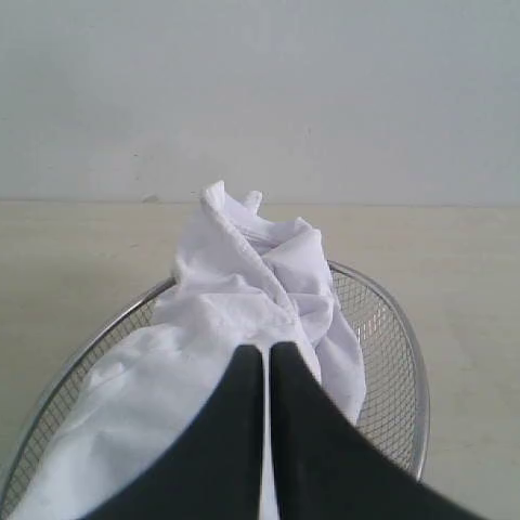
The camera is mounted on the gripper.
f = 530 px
Placing a thin print of this photo face down on a lightbox and looking down through the paper, which side would the basket at x=393, y=337 appear on: right or left?
left
Were the photo reflected across its horizontal midline, where would the basket at x=393, y=337 end up, right or left?
right
